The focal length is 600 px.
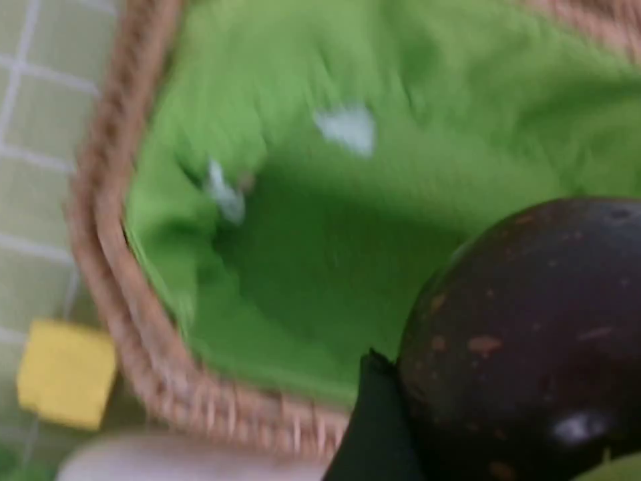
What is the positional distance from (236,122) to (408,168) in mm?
99

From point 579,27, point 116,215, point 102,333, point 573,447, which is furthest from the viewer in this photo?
point 102,333

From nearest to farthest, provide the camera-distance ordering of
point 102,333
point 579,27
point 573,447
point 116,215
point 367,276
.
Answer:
point 573,447 < point 116,215 < point 579,27 < point 102,333 < point 367,276

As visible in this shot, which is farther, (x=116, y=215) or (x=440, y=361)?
(x=116, y=215)

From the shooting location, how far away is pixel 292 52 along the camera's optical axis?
0.797 ft

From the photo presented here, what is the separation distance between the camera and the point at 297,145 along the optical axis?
0.964 ft

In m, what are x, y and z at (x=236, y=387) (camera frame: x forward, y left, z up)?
(0.186, 0.026, -0.045)

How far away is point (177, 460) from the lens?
0.248 metres

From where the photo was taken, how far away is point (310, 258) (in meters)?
0.297

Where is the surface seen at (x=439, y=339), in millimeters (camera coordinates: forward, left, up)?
(88, -17, -15)

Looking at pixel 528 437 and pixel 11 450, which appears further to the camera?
pixel 11 450

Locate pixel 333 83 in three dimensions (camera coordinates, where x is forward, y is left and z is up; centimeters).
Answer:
(27.0, -0.6, 7.0)

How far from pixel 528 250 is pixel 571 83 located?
188 mm

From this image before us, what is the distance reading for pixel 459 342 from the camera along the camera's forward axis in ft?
0.278

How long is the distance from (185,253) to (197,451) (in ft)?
0.290

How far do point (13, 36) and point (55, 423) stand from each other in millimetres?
184

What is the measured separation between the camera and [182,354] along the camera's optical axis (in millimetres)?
183

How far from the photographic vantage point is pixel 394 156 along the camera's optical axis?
1.004 ft

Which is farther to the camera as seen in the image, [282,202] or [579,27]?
[282,202]

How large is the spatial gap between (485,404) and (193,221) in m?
0.176

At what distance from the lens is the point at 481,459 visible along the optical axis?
7.8cm

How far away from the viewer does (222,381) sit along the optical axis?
0.604 ft

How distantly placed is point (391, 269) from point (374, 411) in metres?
0.220
